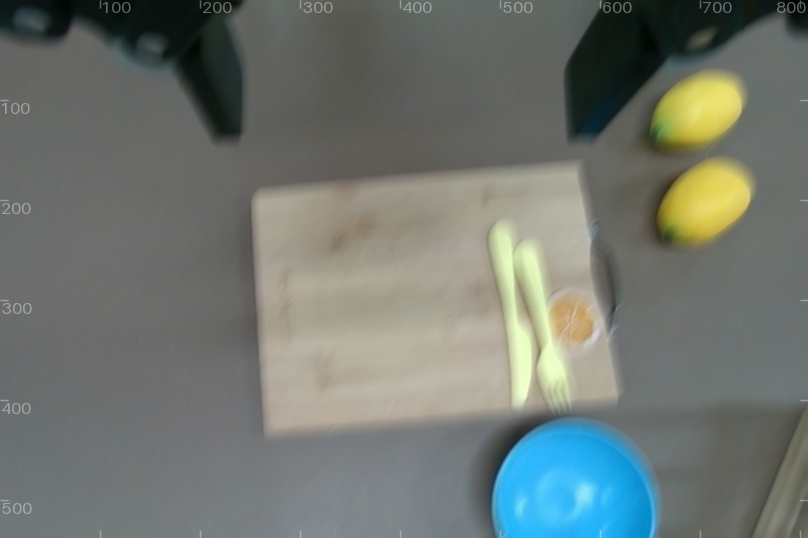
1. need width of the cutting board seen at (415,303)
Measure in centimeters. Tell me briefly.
Close to 32.2 centimetres.
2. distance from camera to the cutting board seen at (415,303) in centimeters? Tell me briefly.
Estimated at 52.7 centimetres.
